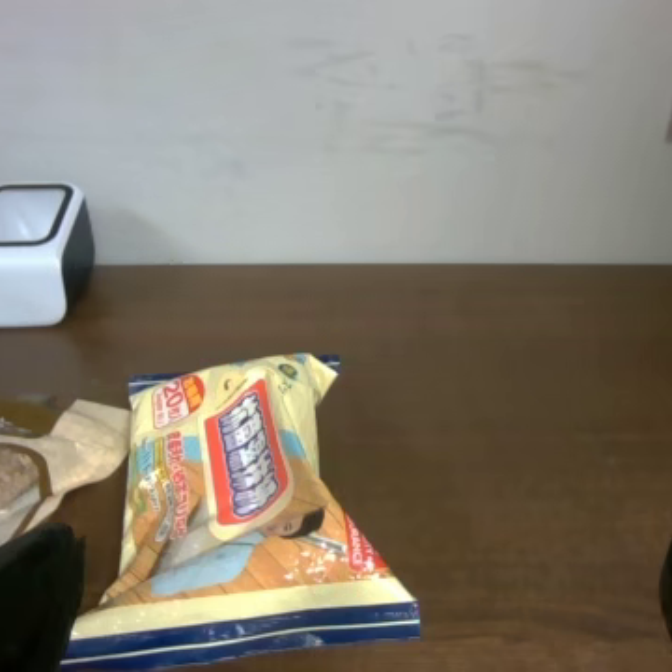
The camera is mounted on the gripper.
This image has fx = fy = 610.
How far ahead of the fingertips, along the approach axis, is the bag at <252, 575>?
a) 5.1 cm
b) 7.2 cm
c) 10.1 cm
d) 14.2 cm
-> c)
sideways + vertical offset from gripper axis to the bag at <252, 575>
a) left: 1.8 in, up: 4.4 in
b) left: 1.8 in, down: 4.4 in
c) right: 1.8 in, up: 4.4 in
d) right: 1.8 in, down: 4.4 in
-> b)
